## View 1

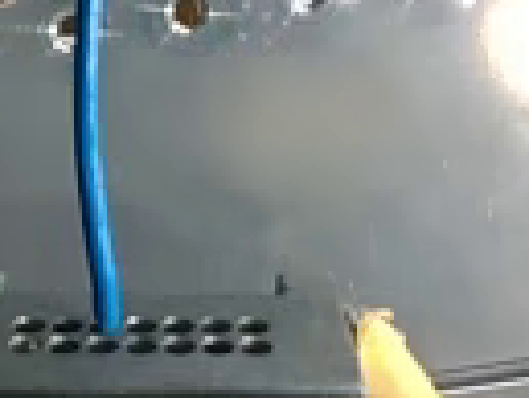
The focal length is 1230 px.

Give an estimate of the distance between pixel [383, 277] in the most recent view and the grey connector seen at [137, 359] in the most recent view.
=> ~10.5 cm.
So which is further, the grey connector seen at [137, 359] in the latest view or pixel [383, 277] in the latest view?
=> Pixel [383, 277] in the latest view.
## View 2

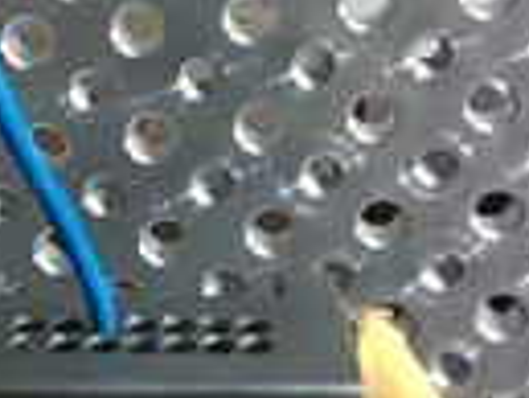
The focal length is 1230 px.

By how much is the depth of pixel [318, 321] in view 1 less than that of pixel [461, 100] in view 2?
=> 9.7 cm.
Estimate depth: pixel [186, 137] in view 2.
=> ~22.3 cm.
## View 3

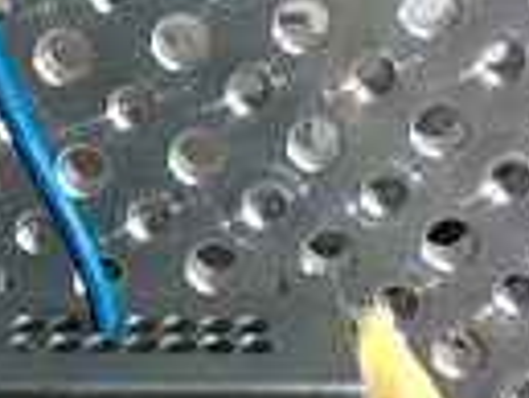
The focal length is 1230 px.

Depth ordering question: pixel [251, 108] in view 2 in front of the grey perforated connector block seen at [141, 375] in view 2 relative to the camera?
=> No.
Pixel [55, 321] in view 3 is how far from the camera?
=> ~12.2 cm.
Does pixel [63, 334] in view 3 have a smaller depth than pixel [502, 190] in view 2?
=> Yes.
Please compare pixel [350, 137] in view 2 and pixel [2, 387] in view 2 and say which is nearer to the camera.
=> Pixel [2, 387] in view 2.
